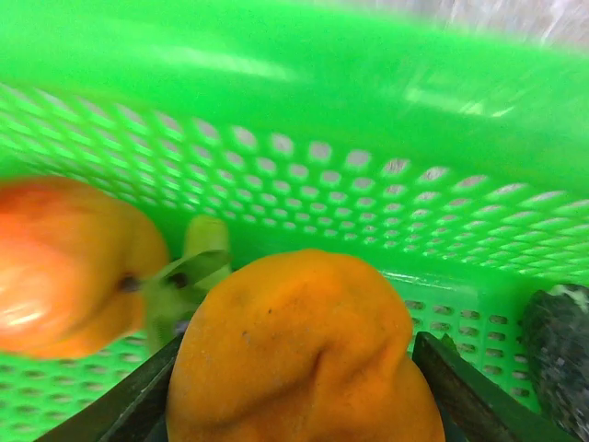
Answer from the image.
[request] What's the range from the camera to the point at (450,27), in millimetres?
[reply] 157 mm.
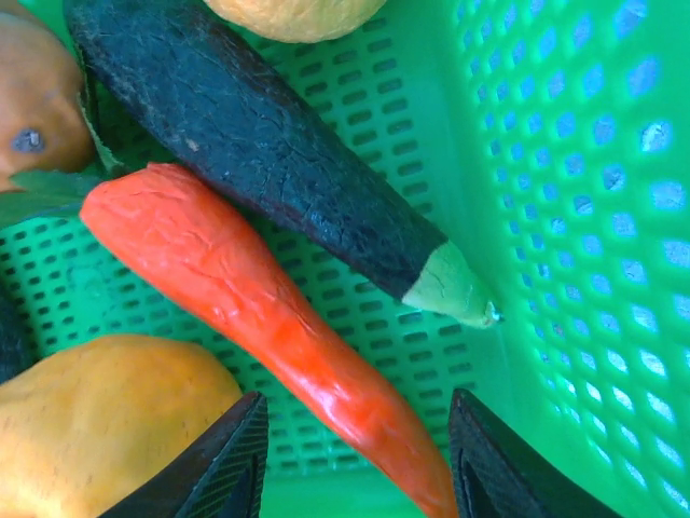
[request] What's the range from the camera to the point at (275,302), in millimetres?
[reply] 119 mm.
